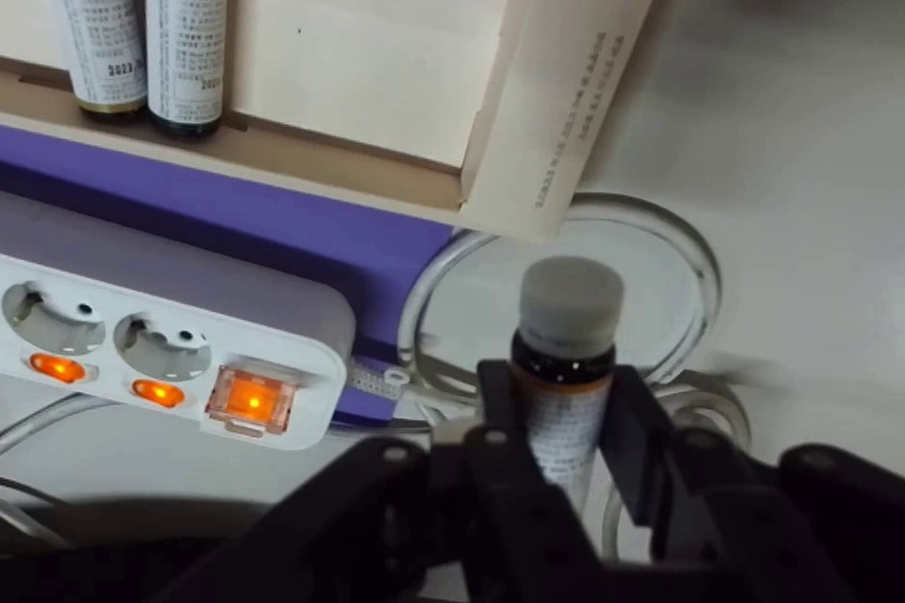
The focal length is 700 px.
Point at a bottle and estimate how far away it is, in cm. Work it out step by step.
Pixel: (195, 44)
Edge pixels: (149, 60), (224, 60)
Size in pixels = 224 - 149 = 75 px
Physical size ≈ 2.3 cm
Depth = focal length * physical size / size in pixels = 700 * 2.3 / 75 = 21.5 cm
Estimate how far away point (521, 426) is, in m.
0.135
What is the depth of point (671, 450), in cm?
12.5
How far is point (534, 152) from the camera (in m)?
0.237
